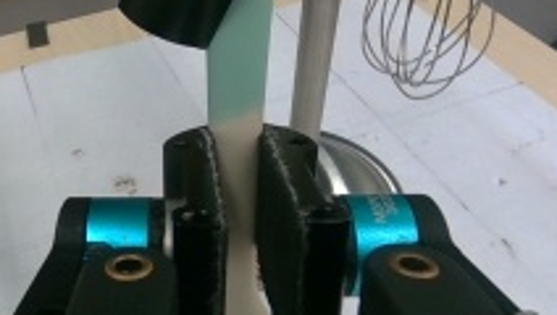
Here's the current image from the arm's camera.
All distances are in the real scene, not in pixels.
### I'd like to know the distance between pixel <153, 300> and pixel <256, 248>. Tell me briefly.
Straight-line distance, pixel <153, 300> to pixel <256, 248>: 0.056 meters.

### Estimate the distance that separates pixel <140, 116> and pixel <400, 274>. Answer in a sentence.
The actual distance between pixel <140, 116> and pixel <400, 274> is close to 0.404 meters.

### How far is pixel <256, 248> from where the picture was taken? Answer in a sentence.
Pixel <256, 248> sits 0.116 meters from the camera.

